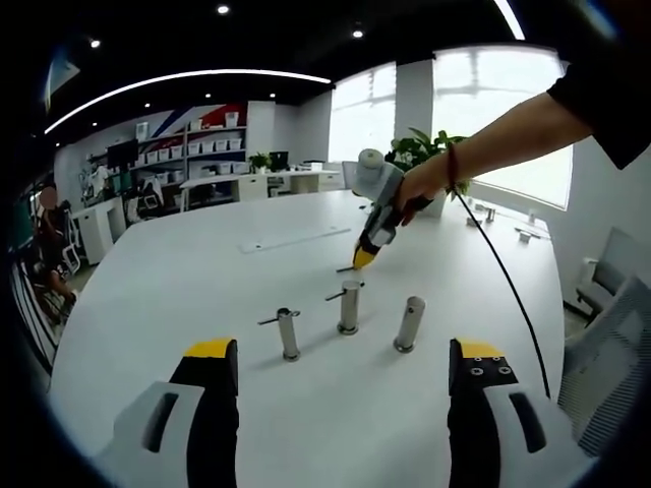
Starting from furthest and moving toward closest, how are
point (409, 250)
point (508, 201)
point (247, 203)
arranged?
point (508, 201), point (247, 203), point (409, 250)

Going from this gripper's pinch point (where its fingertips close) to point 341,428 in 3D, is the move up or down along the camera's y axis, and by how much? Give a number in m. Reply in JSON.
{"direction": "down", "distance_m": 0.091}

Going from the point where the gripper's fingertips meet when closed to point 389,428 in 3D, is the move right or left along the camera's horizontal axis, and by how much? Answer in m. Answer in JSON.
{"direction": "right", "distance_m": 0.039}

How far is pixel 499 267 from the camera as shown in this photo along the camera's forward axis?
40.6cm

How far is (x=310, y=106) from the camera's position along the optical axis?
4.600 m

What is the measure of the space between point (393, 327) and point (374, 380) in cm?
8.4

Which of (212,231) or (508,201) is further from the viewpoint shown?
(508,201)

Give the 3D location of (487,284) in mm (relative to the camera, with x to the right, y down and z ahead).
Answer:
(294, 73, 345)

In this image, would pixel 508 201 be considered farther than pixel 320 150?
No

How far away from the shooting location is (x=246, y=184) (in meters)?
2.682

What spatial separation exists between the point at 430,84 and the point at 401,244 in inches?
110.53

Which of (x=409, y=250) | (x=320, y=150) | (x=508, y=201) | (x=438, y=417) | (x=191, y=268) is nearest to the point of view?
(x=438, y=417)

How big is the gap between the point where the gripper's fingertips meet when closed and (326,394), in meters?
0.091

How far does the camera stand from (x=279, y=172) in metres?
3.294

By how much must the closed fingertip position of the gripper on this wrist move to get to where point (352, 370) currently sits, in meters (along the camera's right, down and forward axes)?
(0.011, 0.066, 0.075)

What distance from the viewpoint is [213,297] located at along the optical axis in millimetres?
281

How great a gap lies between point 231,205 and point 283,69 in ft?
13.977

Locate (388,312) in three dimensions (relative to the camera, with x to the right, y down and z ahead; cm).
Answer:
(6.8, 9.0, 27.9)

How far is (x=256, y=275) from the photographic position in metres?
0.353

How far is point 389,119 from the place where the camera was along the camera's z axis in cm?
288.1

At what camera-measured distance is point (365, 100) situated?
316.1 cm

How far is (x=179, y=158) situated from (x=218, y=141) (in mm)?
1031

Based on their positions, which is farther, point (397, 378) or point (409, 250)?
point (409, 250)

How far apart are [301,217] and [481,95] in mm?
2544

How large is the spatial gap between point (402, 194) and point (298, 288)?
21.3cm

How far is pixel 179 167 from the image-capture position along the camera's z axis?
378.1 centimetres

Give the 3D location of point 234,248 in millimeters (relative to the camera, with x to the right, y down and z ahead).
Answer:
(-237, 4, 451)
